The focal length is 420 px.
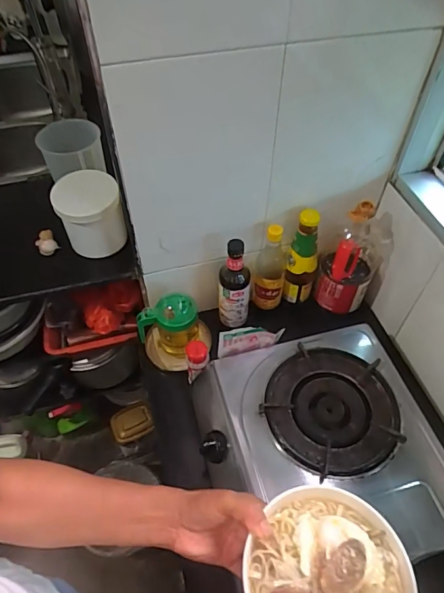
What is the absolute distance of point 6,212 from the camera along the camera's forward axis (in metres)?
1.638

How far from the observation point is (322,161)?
81.5cm

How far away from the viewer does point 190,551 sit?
0.434 m

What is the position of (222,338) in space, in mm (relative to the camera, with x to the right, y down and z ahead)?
(2, 78, 783)

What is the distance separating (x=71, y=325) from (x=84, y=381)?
288mm

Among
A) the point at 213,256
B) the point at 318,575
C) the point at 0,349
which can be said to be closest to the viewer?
the point at 318,575

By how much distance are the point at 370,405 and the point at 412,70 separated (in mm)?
564

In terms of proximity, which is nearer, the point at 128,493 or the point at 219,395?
the point at 128,493

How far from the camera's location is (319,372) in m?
0.805

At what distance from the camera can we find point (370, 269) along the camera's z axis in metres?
0.903

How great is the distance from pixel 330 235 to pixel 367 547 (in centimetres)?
65.7

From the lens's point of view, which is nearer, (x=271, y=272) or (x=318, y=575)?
(x=318, y=575)

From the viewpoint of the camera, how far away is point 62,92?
123.7 centimetres

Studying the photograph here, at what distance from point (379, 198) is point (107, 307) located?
653mm

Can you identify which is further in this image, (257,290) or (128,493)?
(257,290)

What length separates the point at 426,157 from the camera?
2.639 ft

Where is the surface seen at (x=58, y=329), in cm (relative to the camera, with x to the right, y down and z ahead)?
(-40.9, 8.3, 106.0)

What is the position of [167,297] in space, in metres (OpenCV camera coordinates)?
(-0.112, 0.002, 0.876)

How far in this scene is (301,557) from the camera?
39.1 centimetres

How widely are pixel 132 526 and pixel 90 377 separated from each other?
35.48 inches

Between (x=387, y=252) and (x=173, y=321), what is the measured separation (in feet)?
1.578

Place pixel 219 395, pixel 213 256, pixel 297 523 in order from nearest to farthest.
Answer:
pixel 297 523 < pixel 219 395 < pixel 213 256

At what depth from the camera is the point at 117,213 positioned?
817mm
